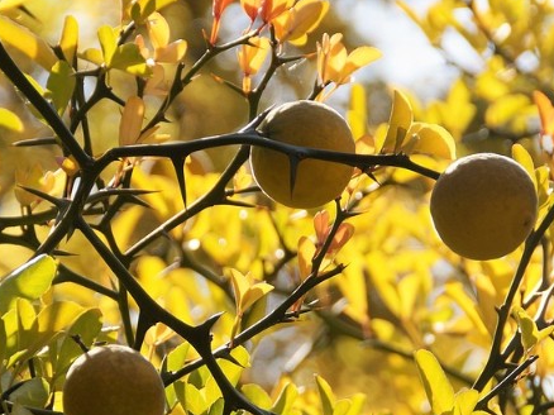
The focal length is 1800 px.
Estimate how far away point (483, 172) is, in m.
0.691
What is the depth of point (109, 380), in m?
0.621
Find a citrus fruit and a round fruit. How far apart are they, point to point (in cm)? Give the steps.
Citrus fruit: at (309, 171), depth ≈ 68.0 cm
Round fruit: at (483, 206), depth ≈ 68.7 cm
Difference across the image ≈ 6.9 cm
Depth difference = 68.7 - 68.0 = 0.7 cm
Straight-line distance = sqrt(difference across the image^2 + depth difference^2) = sqrt(6.9^2 + 0.7^2) = 6.9 cm
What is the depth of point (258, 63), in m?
0.787
